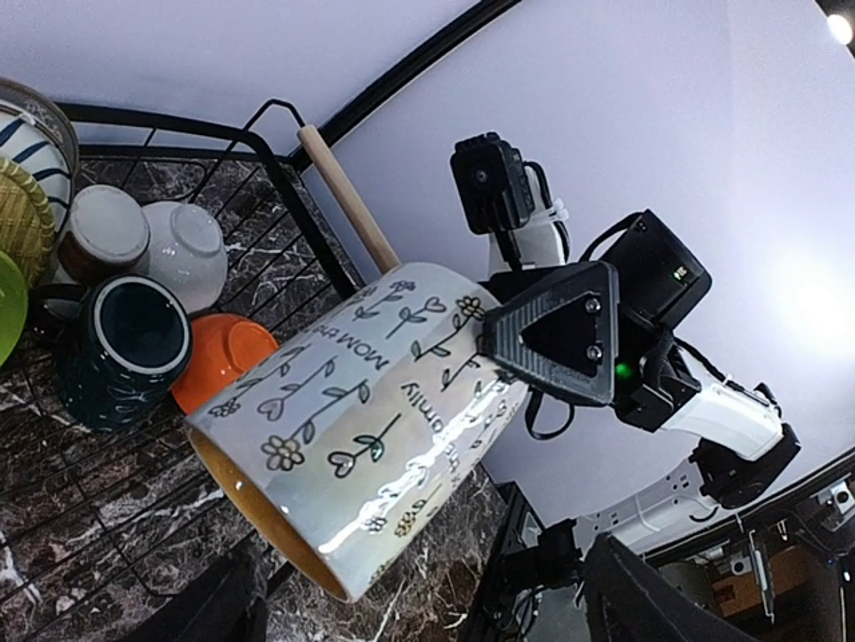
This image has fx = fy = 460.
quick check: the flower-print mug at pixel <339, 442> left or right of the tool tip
left
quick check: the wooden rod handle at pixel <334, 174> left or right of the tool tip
left
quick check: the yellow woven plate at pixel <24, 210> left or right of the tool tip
left
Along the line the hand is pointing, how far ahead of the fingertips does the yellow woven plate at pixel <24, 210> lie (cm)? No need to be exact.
around 13 centimeters
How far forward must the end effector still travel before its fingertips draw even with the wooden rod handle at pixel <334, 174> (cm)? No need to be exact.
around 34 centimeters
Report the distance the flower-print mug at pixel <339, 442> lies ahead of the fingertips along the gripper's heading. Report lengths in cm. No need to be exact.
around 4 centimeters
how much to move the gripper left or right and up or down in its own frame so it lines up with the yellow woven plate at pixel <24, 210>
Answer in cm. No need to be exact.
left: 22 centimeters, up: 7 centimeters
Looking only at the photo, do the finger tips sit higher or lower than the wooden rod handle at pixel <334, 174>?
lower
